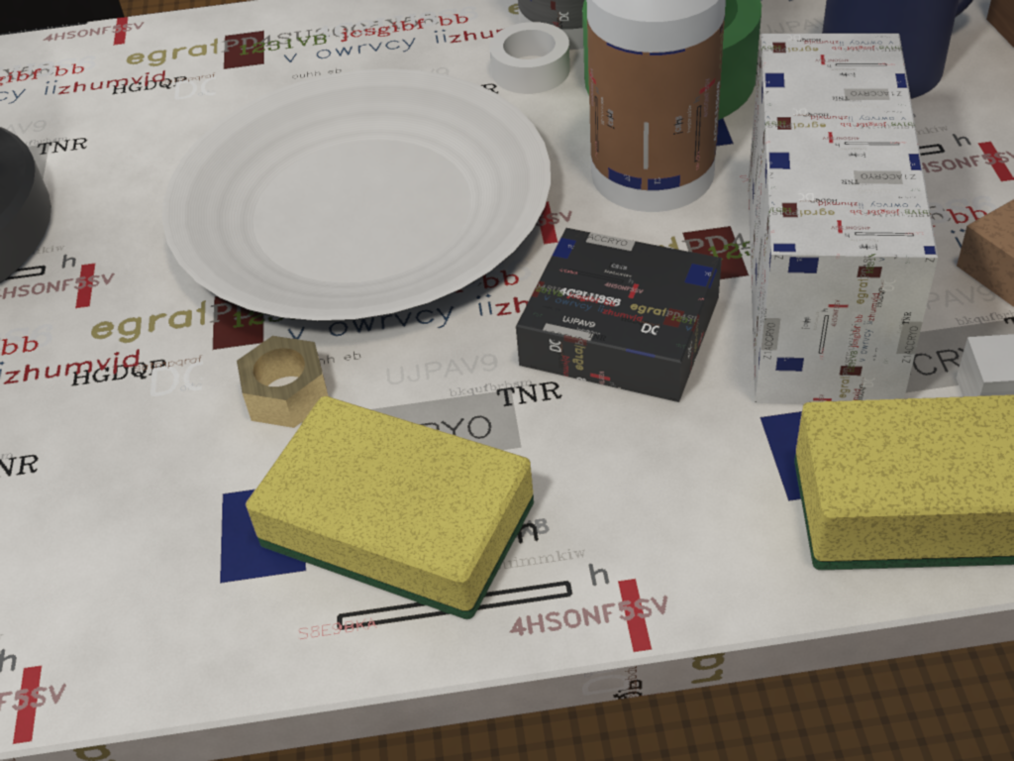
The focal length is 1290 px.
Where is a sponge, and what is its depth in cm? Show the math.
Location: (394, 505)
Edges: (276, 460), (511, 544)
Size in pixels = sqrt((511 - 276)^2 + (544 - 460)^2) = 250 px
Real size ≈ 10.9 cm
Distance from the camera = focal length * real size / size in pixels = 1290 * 10.9 / 250 = 56.2 cm
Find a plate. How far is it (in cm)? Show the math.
Location: (356, 194)
Edges: (164, 225), (550, 163)
Size in pixels = sqrt((550 - 164)^2 + (225 - 163)^2) = 391 px
Real size ≈ 21.0 cm
Distance from the camera = focal length * real size / size in pixels = 1290 * 21.0 / 391 = 69.3 cm
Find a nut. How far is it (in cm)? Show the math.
Location: (275, 367)
Edges: (241, 392), (322, 372)
Size in pixels = sqrt((322 - 241)^2 + (392 - 372)^2) = 83 px
Real size ≈ 3.9 cm
Distance from the camera = focal length * real size / size in pixels = 1290 * 3.9 / 83 = 60.6 cm
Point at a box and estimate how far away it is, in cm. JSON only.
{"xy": [836, 220], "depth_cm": 54.7}
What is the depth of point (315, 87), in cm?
76.9
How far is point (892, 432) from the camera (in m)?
0.54
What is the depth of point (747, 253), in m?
0.68
